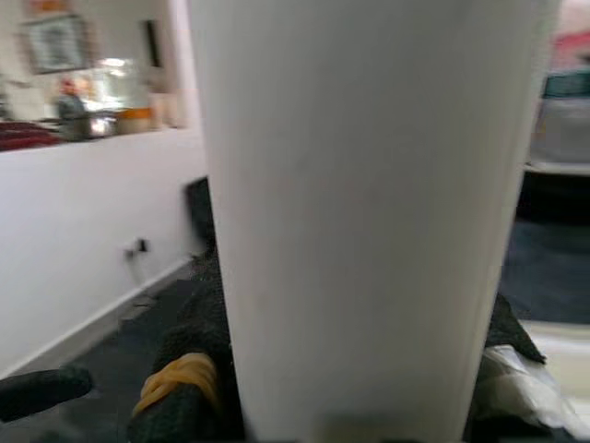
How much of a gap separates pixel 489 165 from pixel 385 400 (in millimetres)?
40

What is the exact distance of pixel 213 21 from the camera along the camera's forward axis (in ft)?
0.152

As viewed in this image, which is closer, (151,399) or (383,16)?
(383,16)

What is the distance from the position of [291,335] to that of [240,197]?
2.3cm

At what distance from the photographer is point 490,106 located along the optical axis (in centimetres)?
4.5

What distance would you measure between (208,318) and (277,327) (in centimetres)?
1.9

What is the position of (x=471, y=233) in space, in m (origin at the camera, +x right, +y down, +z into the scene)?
(0.024, 0.002, 0.051)

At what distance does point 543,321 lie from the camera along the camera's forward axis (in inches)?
17.73

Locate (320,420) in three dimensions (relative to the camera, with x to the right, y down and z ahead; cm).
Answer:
(0.4, 3.4, 6.2)

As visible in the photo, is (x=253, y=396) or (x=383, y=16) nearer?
(x=383, y=16)

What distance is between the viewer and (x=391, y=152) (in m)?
0.046

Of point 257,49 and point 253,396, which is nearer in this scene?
point 257,49

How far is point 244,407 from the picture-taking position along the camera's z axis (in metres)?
0.067

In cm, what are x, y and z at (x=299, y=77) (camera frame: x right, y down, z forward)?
(0.0, -1.7, 4.5)

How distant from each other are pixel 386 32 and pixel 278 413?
0.060m

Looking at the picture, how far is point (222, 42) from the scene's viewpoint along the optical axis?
47mm

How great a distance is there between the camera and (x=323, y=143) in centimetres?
4.7

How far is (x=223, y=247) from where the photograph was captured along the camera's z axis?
0.201 feet

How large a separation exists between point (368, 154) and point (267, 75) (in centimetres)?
1.6

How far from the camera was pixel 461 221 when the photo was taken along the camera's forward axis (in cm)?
5.0

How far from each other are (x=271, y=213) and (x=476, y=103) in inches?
1.15
